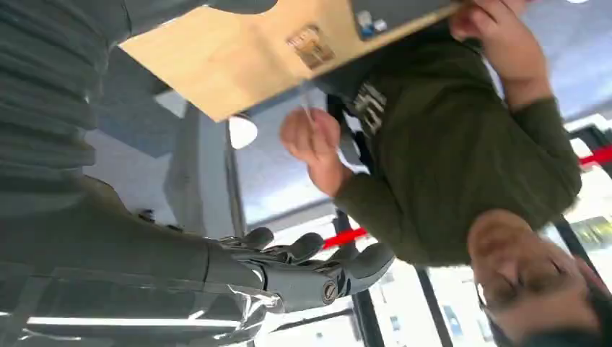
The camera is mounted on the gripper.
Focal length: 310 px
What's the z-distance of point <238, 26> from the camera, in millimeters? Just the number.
484
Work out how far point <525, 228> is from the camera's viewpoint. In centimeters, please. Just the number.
53.9
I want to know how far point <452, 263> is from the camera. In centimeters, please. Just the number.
63.7
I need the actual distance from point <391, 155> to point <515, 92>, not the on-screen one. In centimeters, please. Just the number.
27.2
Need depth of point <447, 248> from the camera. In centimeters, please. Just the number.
62.8
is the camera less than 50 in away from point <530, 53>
Yes.
